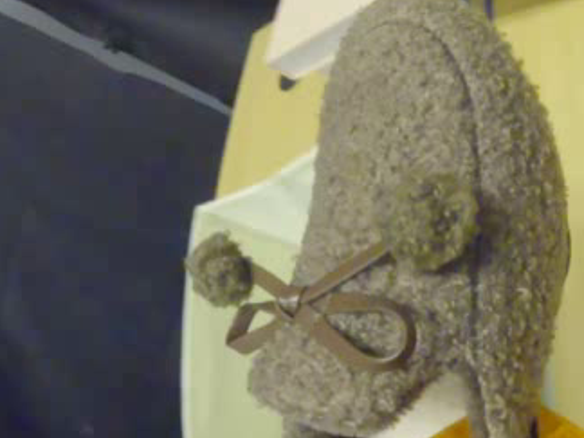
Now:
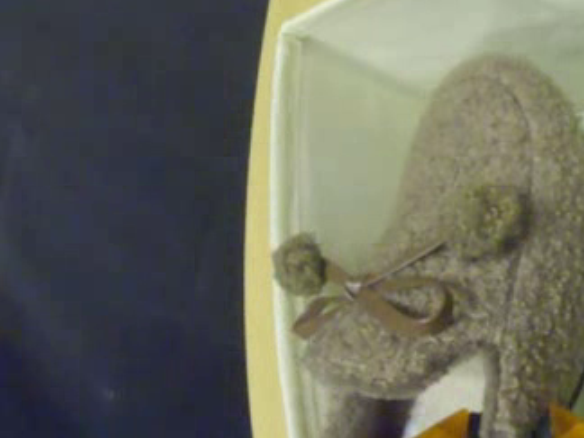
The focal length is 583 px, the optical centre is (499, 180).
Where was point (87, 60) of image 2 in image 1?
[87, 160]
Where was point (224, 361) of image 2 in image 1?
[185, 413]
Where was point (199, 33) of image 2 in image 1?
[178, 144]
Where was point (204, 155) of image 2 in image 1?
[178, 245]
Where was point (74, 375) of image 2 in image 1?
[60, 411]
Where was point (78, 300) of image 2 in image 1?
[69, 351]
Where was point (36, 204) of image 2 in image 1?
[41, 271]
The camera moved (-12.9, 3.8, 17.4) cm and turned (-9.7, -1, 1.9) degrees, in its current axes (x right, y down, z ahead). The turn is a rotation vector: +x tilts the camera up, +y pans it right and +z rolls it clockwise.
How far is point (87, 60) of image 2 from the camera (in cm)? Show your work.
Match in image 1: (87, 160)
Lens distortion: too large to triangulate
Estimated depth ≈ 63.1 cm
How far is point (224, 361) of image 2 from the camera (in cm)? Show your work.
Match in image 1: (185, 413)
Lens distortion: too large to triangulate
Estimated depth ≈ 83.6 cm
